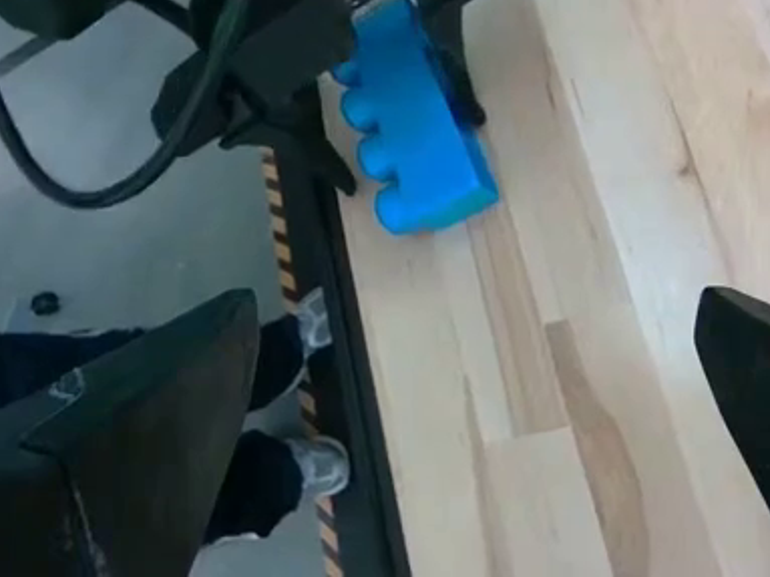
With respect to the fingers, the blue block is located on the left.
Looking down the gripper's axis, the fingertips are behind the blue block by 21.9 cm.
